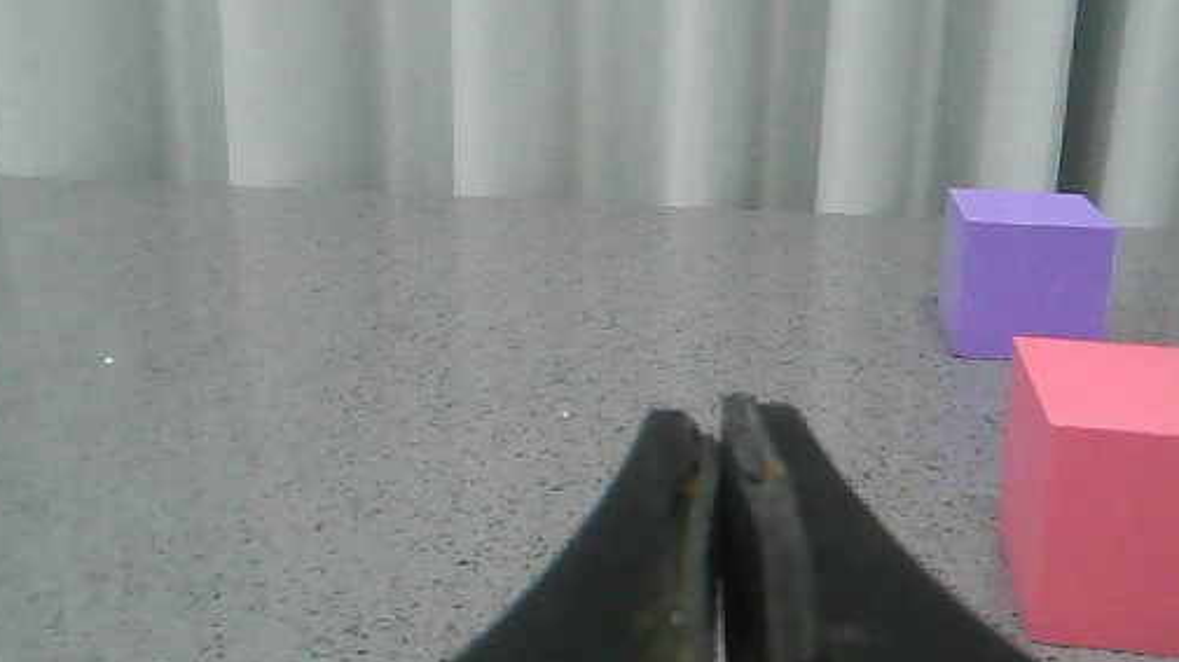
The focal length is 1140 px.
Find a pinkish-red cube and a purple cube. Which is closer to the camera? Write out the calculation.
Pinkish-red cube: at (1152, 461), depth ~ 27.8 cm
Purple cube: at (1028, 256), depth ~ 47.1 cm
Comparison: 27.8 < 47.1
Answer: pinkish-red cube
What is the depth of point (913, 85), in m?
0.71
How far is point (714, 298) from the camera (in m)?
0.55
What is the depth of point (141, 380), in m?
0.44
